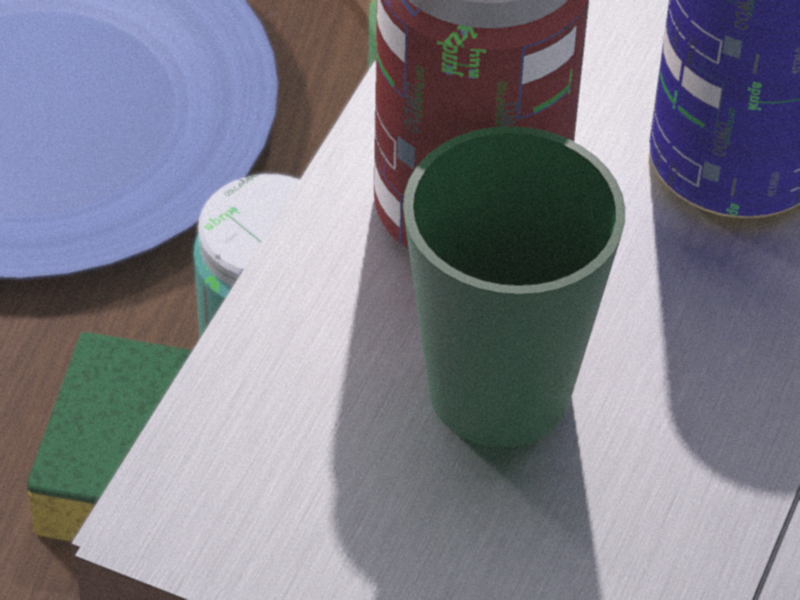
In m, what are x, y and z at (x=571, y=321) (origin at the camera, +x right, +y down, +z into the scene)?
(0.054, 0.007, 0.804)

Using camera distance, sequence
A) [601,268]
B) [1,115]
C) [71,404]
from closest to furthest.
[601,268] < [71,404] < [1,115]

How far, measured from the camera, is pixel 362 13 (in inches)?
55.69

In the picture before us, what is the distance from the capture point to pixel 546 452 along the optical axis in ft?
2.817

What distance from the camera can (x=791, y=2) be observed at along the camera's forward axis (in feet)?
2.750

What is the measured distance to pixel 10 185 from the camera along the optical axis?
1323mm

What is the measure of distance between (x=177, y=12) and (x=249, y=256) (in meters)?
0.274

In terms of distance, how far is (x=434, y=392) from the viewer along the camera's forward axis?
856mm

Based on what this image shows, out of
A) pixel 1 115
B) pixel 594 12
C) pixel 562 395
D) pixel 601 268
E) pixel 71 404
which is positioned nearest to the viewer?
pixel 601 268

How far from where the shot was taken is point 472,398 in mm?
837

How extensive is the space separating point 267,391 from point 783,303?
0.186m

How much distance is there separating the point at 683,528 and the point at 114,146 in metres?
0.579

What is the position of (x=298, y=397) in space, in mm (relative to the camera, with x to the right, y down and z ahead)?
(-35, 33, 871)

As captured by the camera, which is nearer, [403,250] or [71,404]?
[403,250]

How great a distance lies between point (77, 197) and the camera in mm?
1319

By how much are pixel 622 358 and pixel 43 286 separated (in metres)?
0.477

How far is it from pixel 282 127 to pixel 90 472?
0.271m

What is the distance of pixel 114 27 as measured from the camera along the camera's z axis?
55.04 inches

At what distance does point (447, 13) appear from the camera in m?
0.812

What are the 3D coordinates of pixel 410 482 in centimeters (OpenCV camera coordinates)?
(0.4, 6.1, 85.0)

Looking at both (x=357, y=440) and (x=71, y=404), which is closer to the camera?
(x=357, y=440)

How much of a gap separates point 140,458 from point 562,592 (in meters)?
0.149
